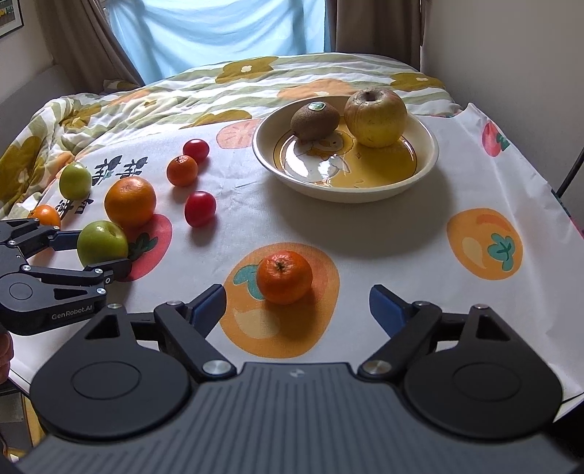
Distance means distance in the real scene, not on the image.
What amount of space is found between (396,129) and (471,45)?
968 mm

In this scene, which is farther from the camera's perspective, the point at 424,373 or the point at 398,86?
the point at 398,86

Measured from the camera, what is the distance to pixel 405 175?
26.0cm

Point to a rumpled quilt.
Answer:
[43, 120]

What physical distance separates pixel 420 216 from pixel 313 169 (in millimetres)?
118

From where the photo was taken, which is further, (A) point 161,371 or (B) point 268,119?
(B) point 268,119

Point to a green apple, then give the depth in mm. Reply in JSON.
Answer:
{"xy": [102, 242], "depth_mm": 193}

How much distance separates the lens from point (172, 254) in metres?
0.230

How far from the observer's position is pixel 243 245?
0.754 ft

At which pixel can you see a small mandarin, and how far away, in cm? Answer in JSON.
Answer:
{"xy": [284, 278], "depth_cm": 17.6}

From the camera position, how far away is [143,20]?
109.7 cm

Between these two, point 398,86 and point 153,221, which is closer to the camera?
point 153,221

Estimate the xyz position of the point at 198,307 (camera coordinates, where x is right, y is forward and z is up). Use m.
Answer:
(-0.040, 0.103, -0.034)

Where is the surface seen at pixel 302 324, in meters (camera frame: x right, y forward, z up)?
(0.005, 0.181, -0.070)

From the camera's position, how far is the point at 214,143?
0.346 m

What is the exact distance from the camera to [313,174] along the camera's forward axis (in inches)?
10.82

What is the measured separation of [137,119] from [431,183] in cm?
105.8

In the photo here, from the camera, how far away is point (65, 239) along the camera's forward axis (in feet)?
0.606

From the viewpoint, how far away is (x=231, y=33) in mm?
1260

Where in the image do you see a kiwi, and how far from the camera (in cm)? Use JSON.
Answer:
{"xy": [315, 120], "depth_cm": 29.3}

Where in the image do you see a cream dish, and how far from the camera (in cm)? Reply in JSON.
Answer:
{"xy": [346, 195], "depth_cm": 21.6}

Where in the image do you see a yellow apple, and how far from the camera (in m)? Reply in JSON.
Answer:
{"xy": [376, 118], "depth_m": 0.254}

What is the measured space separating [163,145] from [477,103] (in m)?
1.086
